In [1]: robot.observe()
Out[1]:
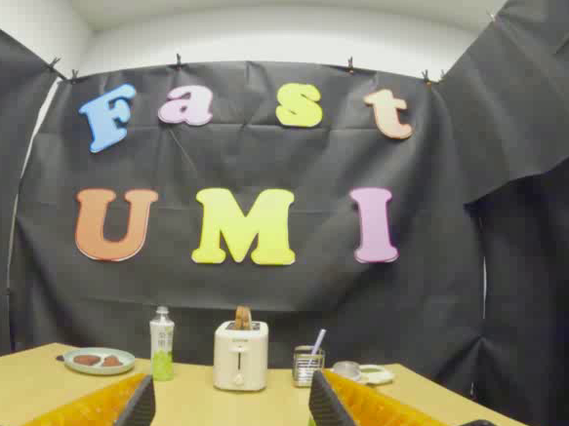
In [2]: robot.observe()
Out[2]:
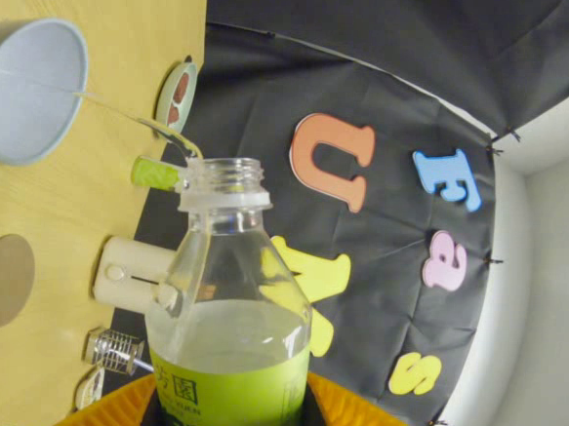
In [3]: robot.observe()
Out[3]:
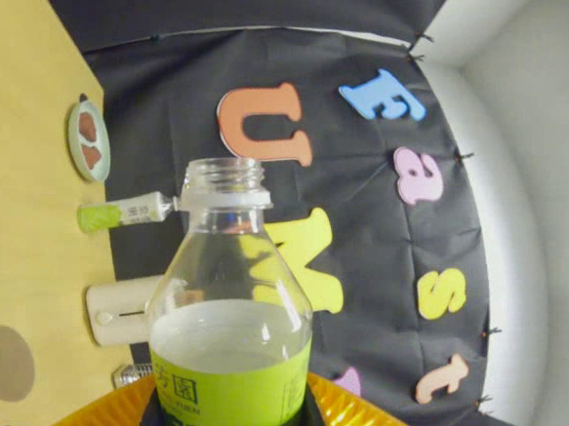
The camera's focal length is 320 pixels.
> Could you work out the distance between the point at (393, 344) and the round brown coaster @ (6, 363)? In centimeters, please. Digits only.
102.6
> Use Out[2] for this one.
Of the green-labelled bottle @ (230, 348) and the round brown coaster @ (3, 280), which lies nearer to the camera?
green-labelled bottle
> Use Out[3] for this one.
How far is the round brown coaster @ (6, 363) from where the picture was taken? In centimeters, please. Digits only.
22.0
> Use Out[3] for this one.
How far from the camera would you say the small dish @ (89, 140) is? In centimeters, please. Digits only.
63.4
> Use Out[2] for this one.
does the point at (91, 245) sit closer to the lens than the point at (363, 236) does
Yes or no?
Yes.
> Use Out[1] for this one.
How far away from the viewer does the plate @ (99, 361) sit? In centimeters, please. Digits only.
64.0
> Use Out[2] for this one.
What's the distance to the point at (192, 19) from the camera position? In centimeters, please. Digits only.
65.2
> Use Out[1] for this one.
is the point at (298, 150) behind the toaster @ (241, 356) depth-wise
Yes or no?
Yes.
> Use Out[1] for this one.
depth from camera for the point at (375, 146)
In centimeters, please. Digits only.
115.9
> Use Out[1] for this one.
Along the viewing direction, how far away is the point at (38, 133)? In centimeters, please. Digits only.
104.4
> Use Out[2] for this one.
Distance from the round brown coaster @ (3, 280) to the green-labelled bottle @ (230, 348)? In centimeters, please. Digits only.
33.8
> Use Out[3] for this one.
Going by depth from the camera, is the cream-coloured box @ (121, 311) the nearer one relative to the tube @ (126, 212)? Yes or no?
Yes.
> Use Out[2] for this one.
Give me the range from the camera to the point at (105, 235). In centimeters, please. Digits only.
59.5
